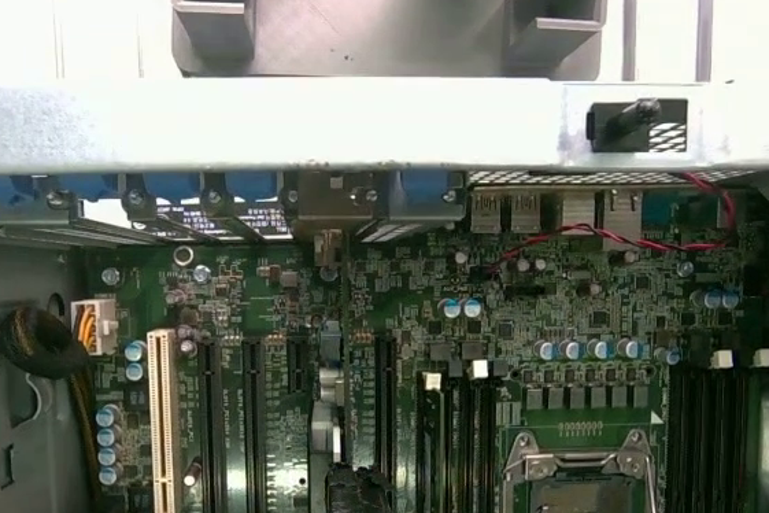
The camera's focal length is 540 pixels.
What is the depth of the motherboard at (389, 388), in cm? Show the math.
Actual span ~ 29.9 cm
Opposite edges: (97, 384), (723, 394)
Apparent span = sqrt((723 - 97)**2 + (394 - 384)**2) = 626 px
Depth = focal length * actual span / apparent span = 540 * 29.9 / 626 = 25.8 cm
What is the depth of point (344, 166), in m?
0.10
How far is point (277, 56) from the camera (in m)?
0.26
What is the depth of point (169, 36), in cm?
26.3
